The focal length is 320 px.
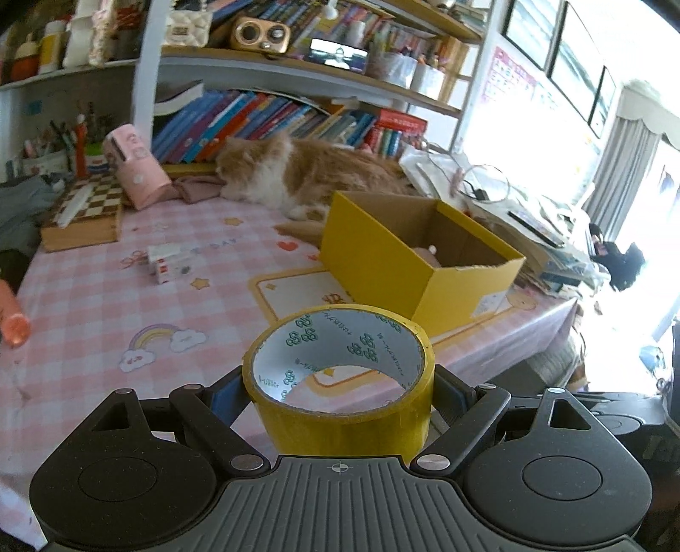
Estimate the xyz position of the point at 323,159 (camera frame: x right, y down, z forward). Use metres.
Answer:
(-0.041, -0.291, 0.650)

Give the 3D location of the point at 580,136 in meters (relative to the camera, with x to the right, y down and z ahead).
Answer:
(2.046, -1.345, 1.902)

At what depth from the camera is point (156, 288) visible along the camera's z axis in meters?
0.365

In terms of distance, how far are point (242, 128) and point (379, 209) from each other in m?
0.452

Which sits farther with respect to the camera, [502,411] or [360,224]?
[360,224]

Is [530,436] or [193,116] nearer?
[530,436]

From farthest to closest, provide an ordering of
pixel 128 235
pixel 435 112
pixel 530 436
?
pixel 435 112
pixel 128 235
pixel 530 436

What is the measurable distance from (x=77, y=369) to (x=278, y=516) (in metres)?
0.324

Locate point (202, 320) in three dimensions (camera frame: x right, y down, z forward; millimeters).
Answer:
(-162, 32, 344)

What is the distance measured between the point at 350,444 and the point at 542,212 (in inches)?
85.80

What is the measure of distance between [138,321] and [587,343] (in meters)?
1.748

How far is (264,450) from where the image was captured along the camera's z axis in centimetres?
26.5

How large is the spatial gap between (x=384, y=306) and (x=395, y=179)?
0.400m

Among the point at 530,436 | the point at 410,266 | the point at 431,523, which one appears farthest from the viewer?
the point at 410,266

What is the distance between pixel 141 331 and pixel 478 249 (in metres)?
0.524

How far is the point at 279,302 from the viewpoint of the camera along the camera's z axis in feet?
1.326

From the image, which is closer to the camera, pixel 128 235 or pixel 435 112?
pixel 128 235

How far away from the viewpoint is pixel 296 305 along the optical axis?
40.8 centimetres

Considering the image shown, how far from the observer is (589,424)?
0.204 ft

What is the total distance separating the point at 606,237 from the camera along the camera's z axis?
2652 millimetres

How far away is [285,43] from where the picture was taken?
56.1cm

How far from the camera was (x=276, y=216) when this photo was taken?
2.022 feet

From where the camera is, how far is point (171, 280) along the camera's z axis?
0.384 meters
